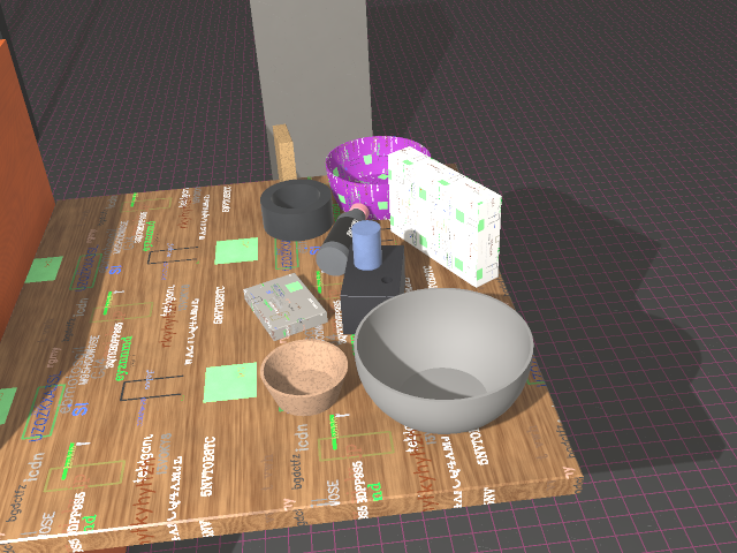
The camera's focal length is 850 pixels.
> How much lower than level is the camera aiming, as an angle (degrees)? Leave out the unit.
35
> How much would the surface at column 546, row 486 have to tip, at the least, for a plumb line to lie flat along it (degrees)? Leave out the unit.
1
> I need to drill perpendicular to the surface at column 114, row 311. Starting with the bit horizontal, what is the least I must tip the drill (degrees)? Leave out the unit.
90
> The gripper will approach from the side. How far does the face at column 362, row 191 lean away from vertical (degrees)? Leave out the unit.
4
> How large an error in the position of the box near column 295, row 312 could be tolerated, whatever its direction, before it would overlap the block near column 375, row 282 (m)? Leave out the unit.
0.024
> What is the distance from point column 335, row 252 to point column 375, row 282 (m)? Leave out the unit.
0.124
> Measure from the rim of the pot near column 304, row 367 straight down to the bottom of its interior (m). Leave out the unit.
0.036
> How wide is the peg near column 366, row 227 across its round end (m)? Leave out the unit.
0.037
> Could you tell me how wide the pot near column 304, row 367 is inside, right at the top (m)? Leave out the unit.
0.095
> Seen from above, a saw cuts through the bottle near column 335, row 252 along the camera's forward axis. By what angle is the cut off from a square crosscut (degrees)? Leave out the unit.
74
